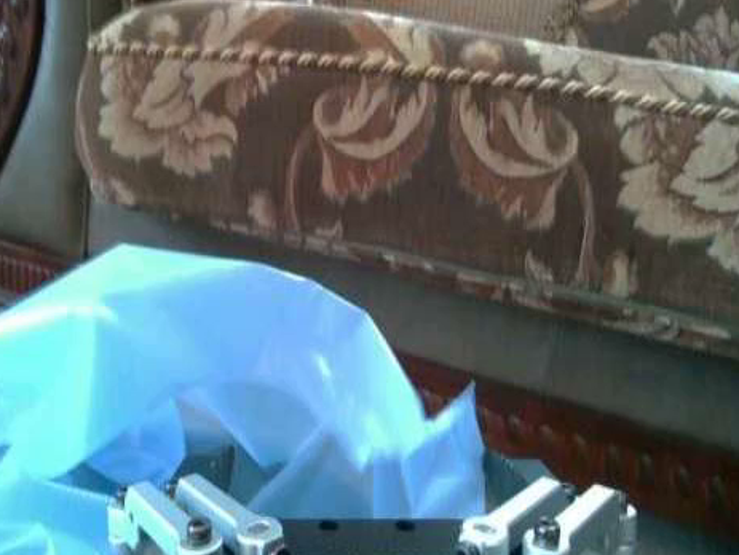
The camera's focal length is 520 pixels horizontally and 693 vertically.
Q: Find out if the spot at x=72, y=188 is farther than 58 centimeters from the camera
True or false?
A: True
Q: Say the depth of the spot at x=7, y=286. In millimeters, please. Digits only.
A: 761
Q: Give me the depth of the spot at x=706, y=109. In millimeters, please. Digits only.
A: 550
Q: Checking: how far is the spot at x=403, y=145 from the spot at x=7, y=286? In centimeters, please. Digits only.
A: 63.9
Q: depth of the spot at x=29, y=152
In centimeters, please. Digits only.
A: 72.4
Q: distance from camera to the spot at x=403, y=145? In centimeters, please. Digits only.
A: 58.1
